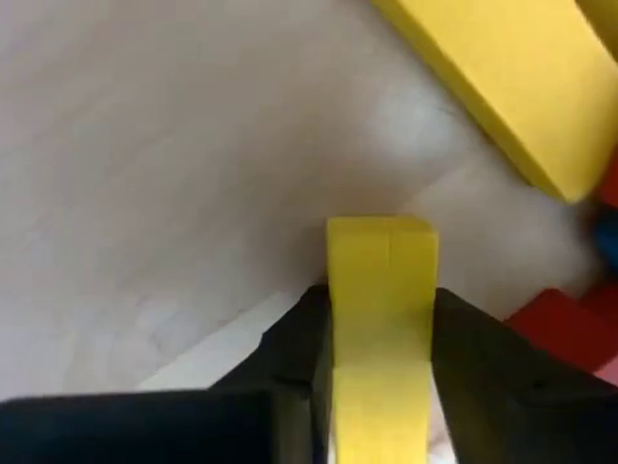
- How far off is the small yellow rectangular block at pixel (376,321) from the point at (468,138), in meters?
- That's roughly 0.047 m.
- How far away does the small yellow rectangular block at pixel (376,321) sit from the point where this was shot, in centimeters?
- About 9.2 cm from the camera.
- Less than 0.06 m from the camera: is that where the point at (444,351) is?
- No
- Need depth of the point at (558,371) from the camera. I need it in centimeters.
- Close to 6.2 cm.
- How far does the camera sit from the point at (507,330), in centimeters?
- About 7.8 cm.
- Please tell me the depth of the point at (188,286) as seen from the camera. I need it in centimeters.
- Around 10.3 cm.
